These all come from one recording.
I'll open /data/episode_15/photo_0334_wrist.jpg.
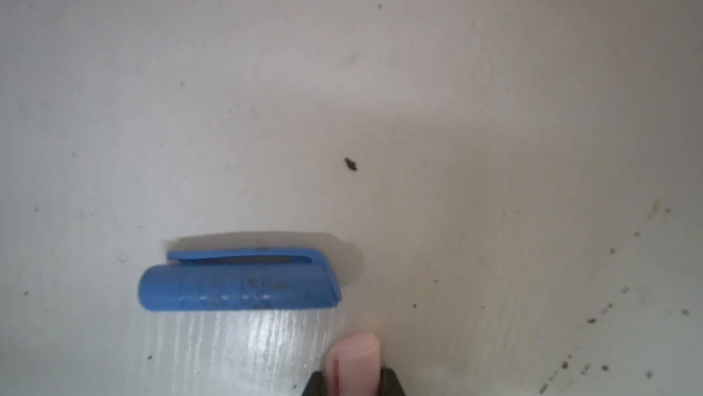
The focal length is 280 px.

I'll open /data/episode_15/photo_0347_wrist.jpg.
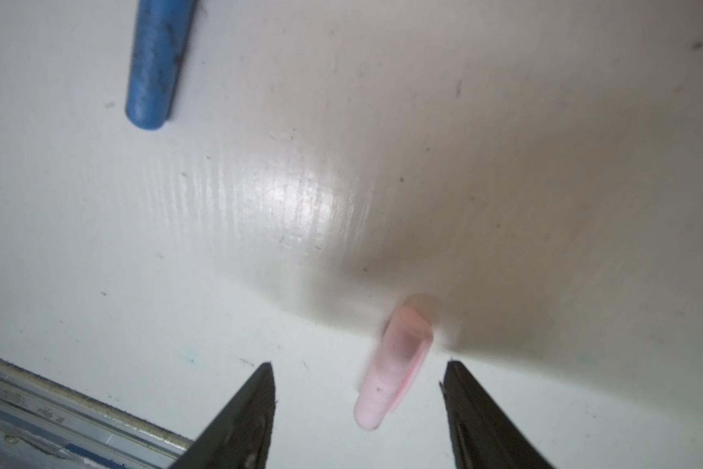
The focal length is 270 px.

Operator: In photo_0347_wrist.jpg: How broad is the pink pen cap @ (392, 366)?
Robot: 0.7in.
